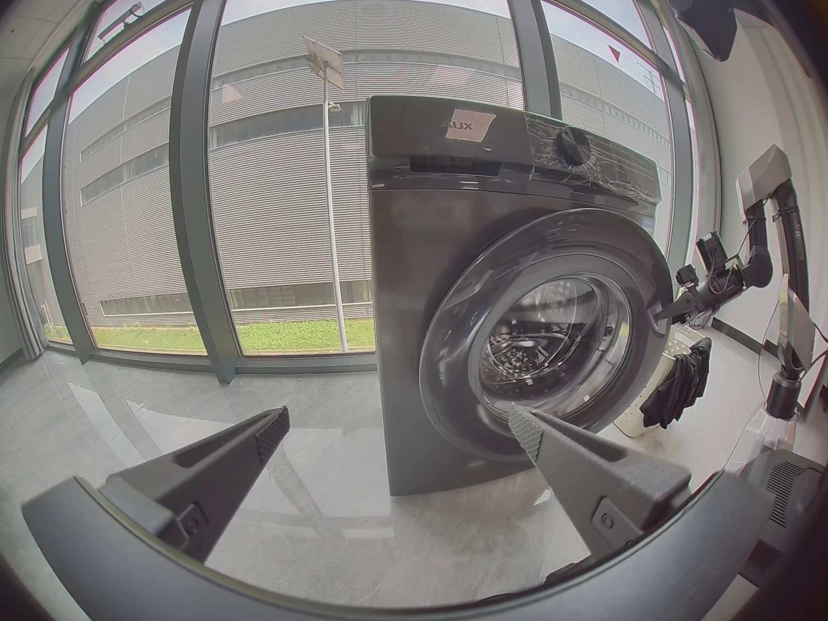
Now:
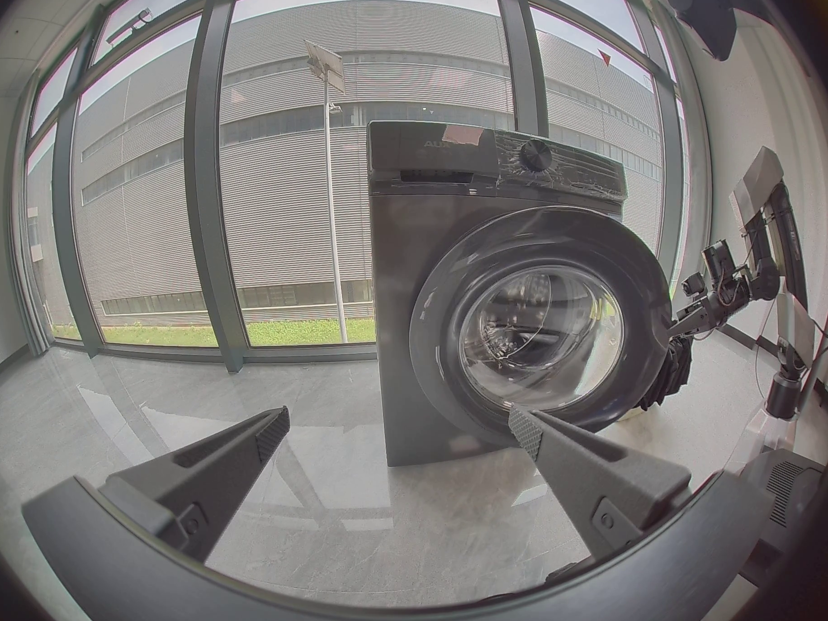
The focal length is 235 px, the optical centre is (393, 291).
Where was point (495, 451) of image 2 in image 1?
[507, 476]
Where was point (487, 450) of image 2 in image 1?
[498, 474]
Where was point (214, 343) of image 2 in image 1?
[204, 351]
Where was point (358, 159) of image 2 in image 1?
[358, 157]
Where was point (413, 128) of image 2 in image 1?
[424, 104]
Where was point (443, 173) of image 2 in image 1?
[463, 161]
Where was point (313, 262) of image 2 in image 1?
[311, 261]
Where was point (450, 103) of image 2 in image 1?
[456, 94]
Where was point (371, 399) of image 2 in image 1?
[372, 416]
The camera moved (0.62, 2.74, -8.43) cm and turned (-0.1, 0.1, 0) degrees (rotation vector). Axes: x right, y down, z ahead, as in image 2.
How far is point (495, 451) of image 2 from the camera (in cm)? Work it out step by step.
Match in image 1: (507, 476)
Lens distortion: too large to triangulate
Depth: about 61.2 cm
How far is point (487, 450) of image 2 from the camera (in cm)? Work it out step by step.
Match in image 1: (498, 474)
Lens distortion: too large to triangulate
Depth: about 59.8 cm
